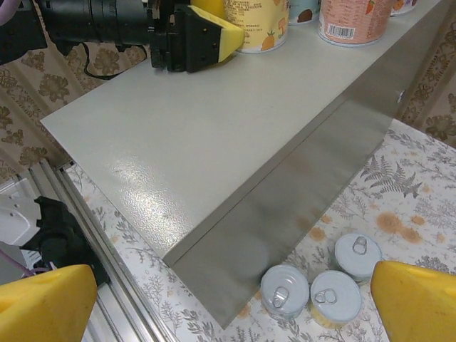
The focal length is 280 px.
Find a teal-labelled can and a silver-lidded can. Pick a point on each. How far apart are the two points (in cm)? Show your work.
Teal-labelled can: pixel (304, 11), depth ≈ 33.2 cm
Silver-lidded can: pixel (283, 288), depth ≈ 43.2 cm
Gap in the image plane ≈ 37.6 cm
Depth gap = 43.2 - 33.2 = 10.0 cm
Straight-line distance = √(gap in the image plane² + depth gap²) = √(37.6² + 10.0²) = 38.9 cm
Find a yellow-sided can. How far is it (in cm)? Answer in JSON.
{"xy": [261, 18], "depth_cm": 28.6}
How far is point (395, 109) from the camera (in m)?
0.538
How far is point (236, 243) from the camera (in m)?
0.274
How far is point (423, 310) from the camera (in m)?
0.071
